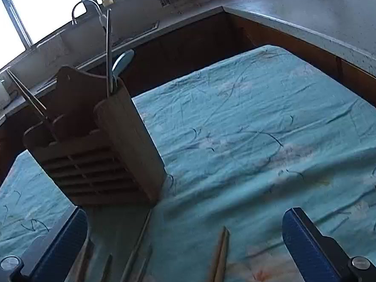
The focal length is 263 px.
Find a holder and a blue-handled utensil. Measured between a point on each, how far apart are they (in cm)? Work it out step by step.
Holder: at (101, 158), depth ≈ 27.9 cm
Blue-handled utensil: at (120, 62), depth ≈ 26.8 cm
Difference in the image plane ≈ 10.6 cm
Depth difference = 27.9 - 26.8 = 1.1 cm
Distance = √(difference in the image plane² + depth difference²) = √(10.6² + 1.1²) = 10.7 cm
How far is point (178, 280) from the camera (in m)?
0.211
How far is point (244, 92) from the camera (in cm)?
45.0
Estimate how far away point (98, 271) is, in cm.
25.1
